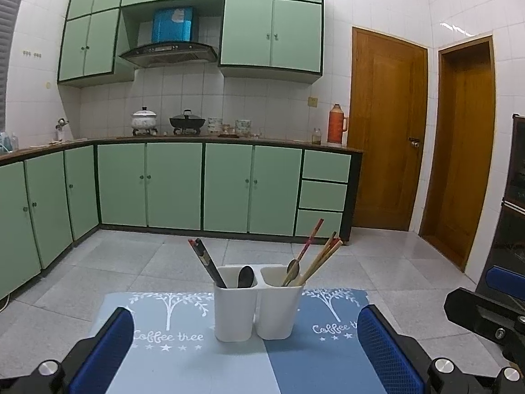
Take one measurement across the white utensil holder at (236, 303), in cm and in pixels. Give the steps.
True size: about 13.7 cm
Edges: (236, 265), (236, 341)
Size in pixels = 341 - 265 = 76 px
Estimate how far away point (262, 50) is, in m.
1.797
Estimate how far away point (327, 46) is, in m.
2.123
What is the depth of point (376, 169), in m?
2.520
